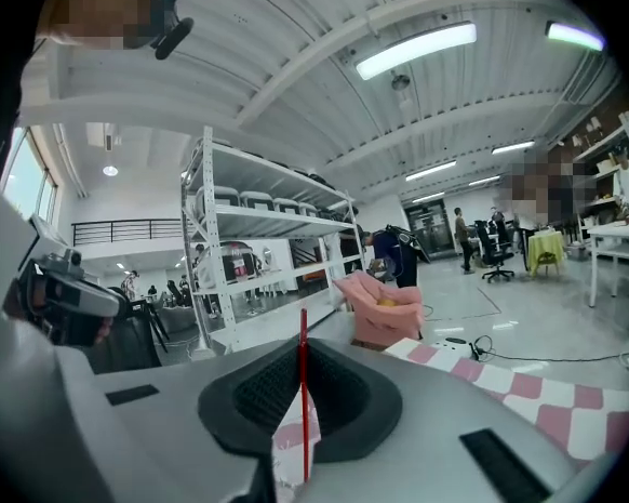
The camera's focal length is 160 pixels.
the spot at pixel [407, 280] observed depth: 2.10m.
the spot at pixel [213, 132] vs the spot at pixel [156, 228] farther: The spot at pixel [156, 228].
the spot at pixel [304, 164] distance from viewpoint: 2.84m.
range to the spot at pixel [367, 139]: 2.57m.
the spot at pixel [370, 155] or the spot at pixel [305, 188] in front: The spot at pixel [305, 188].
